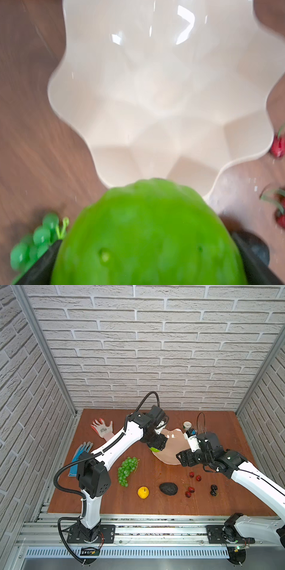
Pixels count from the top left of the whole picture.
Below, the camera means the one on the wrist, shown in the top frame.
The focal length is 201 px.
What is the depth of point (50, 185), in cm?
26.4
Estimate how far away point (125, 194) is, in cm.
7.2
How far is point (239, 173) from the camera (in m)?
0.303
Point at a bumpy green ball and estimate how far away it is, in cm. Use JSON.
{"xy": [145, 241], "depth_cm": 6.2}
